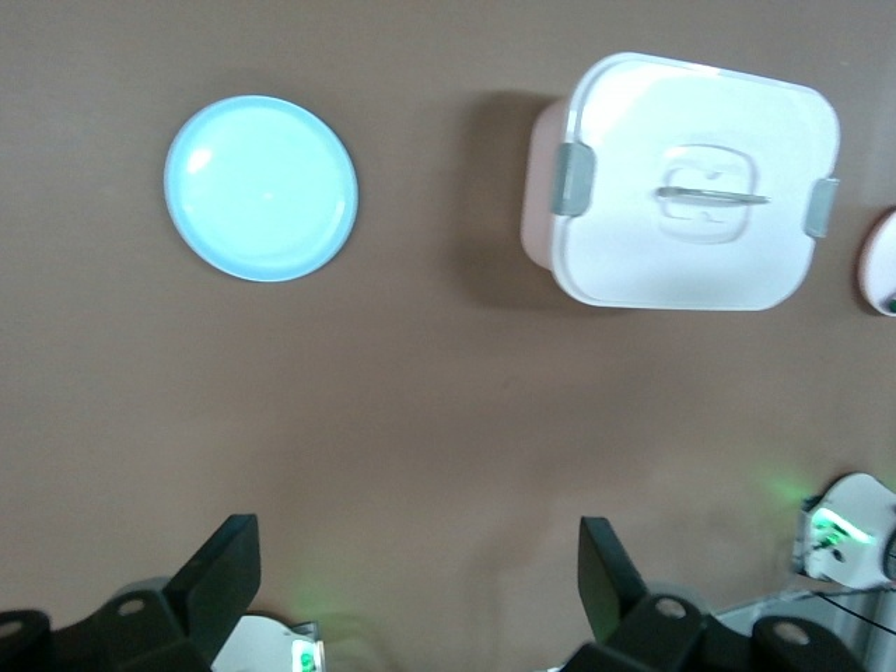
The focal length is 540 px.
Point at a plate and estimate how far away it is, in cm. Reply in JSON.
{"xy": [259, 174], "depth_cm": 55.6}
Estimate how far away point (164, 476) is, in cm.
61.9
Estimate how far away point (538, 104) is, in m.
0.629
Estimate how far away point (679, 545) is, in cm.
89.7
